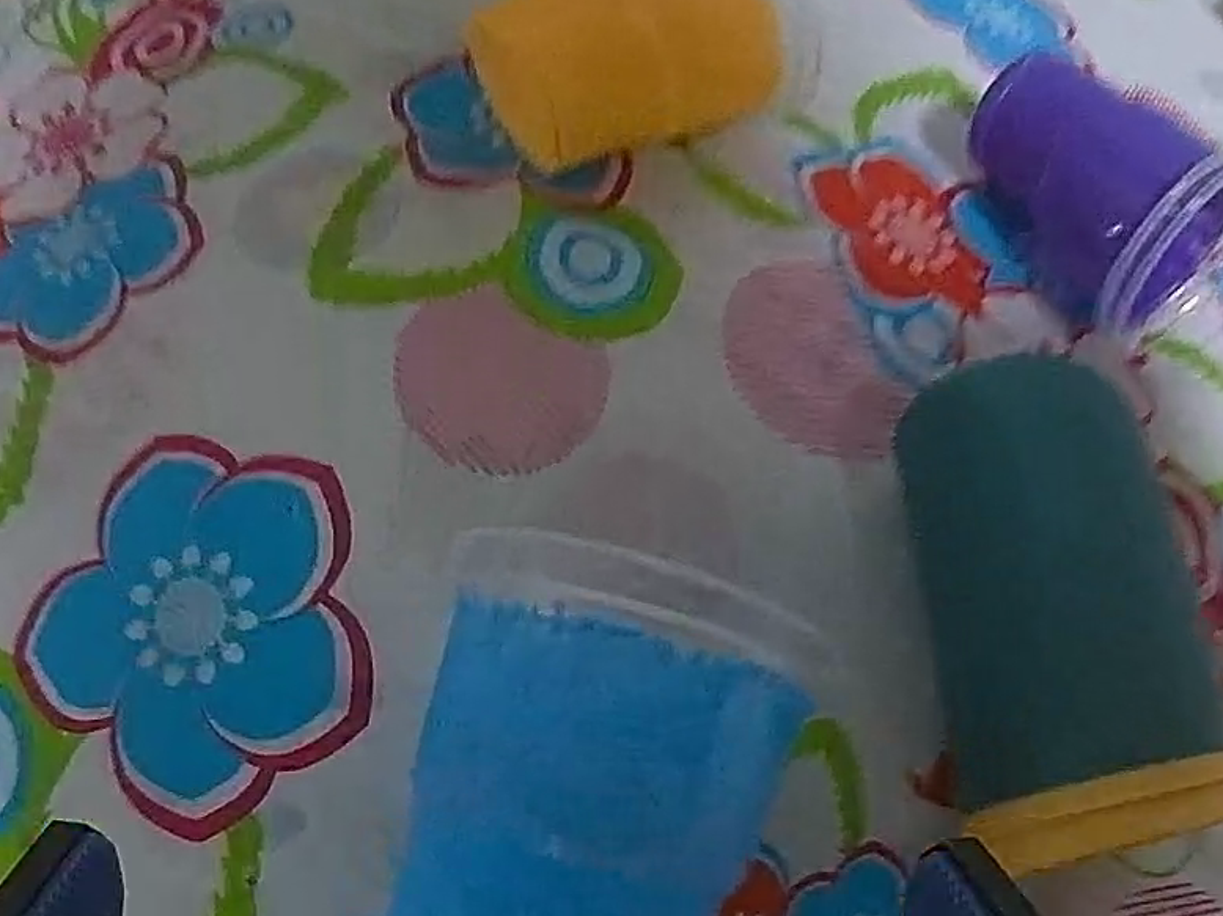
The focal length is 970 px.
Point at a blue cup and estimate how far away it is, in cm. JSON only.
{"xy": [623, 706], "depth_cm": 14.2}
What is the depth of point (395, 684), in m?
0.212
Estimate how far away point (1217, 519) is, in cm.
23.1
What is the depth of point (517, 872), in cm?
14.3
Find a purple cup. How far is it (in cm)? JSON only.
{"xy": [1129, 201], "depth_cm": 20.9}
